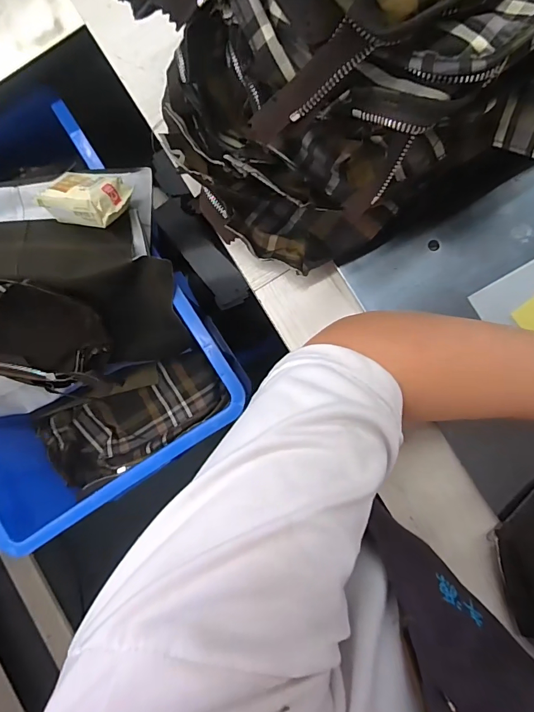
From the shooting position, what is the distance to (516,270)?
0.33 m

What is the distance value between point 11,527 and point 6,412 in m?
0.16

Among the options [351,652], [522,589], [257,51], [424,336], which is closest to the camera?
[351,652]

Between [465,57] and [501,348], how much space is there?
16.6cm

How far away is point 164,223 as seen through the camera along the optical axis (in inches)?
27.83

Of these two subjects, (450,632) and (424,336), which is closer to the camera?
(450,632)

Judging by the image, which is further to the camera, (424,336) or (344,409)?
(424,336)

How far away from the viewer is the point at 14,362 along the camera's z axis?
1.761 feet

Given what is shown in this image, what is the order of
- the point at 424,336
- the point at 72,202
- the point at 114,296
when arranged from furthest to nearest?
the point at 114,296 → the point at 72,202 → the point at 424,336

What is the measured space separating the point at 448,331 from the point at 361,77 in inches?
5.93

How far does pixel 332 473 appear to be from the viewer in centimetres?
19.2

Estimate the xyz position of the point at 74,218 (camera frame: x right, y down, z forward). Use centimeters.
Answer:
(-23.3, -16.7, 48.8)

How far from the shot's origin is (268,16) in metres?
0.20

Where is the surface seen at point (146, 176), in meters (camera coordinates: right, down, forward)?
(-0.159, -0.236, 0.528)

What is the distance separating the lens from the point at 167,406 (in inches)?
25.18

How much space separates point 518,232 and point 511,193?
32 millimetres

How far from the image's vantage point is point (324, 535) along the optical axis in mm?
171

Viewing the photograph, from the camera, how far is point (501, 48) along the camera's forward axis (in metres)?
0.18

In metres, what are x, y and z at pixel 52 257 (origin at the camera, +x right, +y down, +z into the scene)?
(-0.262, -0.120, 0.490)

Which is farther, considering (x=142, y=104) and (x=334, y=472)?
(x=142, y=104)

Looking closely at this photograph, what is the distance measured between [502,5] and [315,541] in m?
0.26

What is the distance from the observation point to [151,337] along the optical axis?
0.58 meters

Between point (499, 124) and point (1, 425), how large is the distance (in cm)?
67.7
